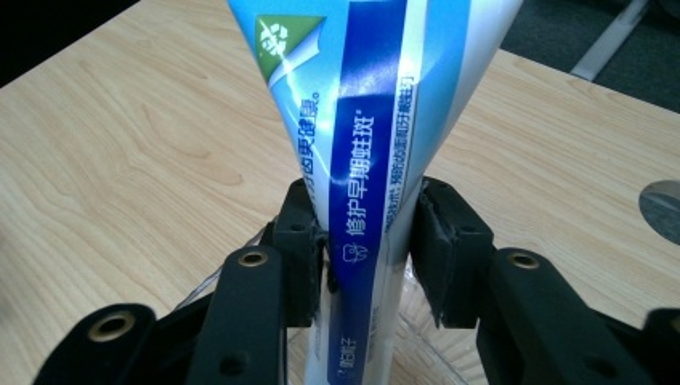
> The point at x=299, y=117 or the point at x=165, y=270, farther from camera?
The point at x=165, y=270 is the farther one.
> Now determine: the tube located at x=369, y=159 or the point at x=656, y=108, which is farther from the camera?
The point at x=656, y=108 is the farther one.
